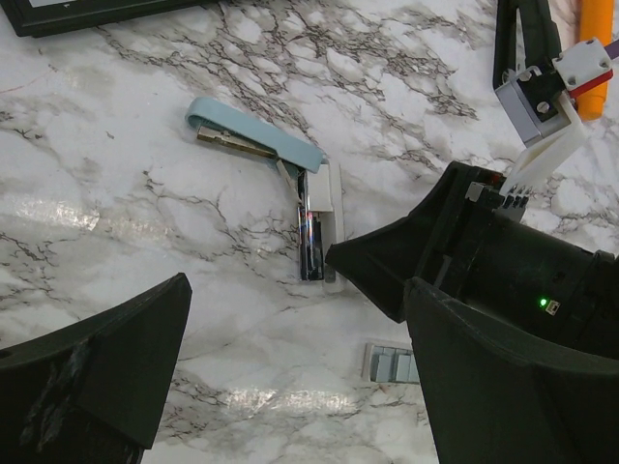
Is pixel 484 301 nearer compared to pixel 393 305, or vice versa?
pixel 484 301

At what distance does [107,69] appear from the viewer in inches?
10.24

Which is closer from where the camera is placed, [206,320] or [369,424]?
[206,320]

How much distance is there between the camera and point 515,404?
0.07 m

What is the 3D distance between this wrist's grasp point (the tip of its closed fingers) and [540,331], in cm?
12.8

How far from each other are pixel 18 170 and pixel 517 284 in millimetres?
298

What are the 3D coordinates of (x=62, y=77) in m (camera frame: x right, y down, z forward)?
(-0.165, -0.105, 0.248)

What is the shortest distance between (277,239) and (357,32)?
0.21 metres

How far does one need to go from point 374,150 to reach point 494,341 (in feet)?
0.93

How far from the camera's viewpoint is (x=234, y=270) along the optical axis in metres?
0.28

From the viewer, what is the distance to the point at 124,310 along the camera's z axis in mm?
103

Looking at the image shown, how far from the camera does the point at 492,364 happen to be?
7.8 cm

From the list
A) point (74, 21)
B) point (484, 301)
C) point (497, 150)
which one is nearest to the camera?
point (484, 301)

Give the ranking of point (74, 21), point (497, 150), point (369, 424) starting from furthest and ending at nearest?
point (497, 150) > point (369, 424) > point (74, 21)

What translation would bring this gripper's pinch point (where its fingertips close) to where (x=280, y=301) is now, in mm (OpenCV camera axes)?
(-18, 31, 146)

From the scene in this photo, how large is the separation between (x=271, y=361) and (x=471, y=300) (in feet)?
0.51

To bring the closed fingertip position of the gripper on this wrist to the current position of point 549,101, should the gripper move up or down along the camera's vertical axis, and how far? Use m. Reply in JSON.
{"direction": "up", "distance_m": 0.086}

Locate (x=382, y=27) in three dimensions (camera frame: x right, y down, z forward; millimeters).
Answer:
(69, -204, 366)

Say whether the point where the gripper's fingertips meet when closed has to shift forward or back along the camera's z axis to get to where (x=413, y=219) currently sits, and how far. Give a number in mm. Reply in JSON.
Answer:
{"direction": "forward", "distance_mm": 78}

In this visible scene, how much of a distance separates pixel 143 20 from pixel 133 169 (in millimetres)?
112

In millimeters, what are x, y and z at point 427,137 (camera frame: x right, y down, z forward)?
(114, -98, 375)

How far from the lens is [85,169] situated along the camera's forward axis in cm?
24.8

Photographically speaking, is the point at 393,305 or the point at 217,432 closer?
the point at 393,305

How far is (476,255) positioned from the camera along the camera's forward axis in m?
0.20

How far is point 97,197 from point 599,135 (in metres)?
0.59

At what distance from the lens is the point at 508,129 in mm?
427

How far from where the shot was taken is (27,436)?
65mm
